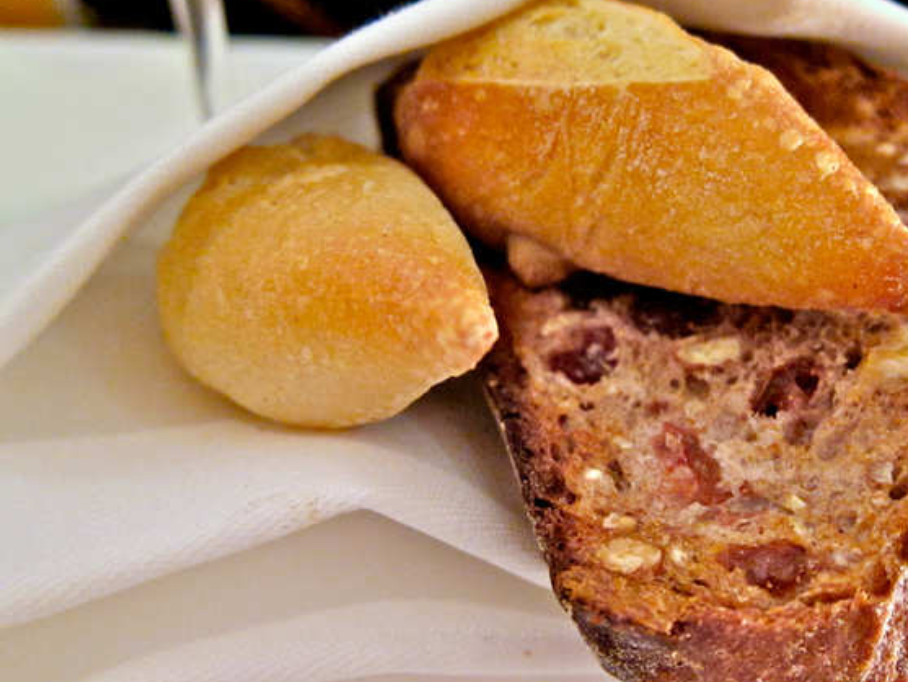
How far away from the viewer does the small round dinner roll at x=321, y=286 sit? Round it.
28 cm
Would you say the small round dinner roll at x=321, y=286 is wider than 10 cm? Write 1 for yes and 0 for no.
0
